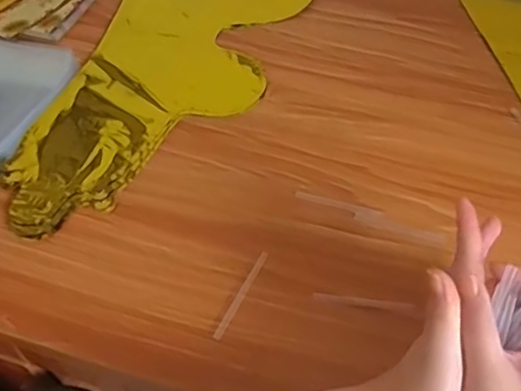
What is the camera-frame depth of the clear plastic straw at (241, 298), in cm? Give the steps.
Opposite edges: (265, 251), (215, 339)
Real size across the view ~ 8.0 cm
Apparent size = sqrt((265 - 215)**2 + (339 - 251)**2) = 101 px
Focal length ~ 590 px
Depth = focal length * real size / apparent size = 590 * 8.0 / 101 = 46.7 cm
